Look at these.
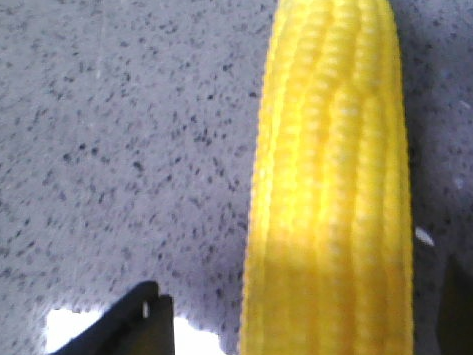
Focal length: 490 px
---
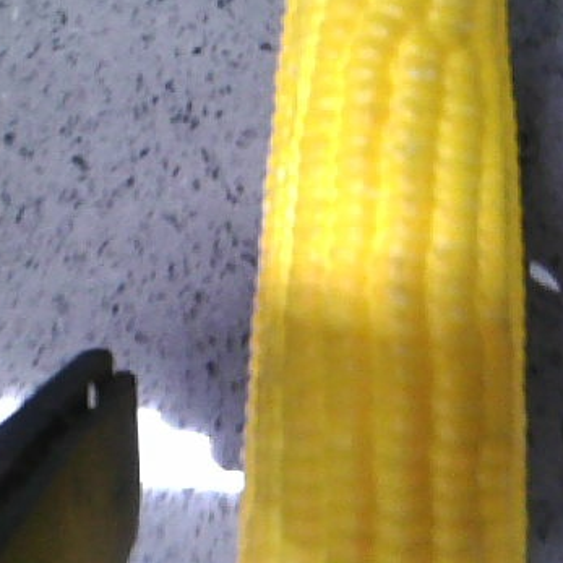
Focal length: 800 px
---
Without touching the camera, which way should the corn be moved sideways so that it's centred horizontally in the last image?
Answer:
left
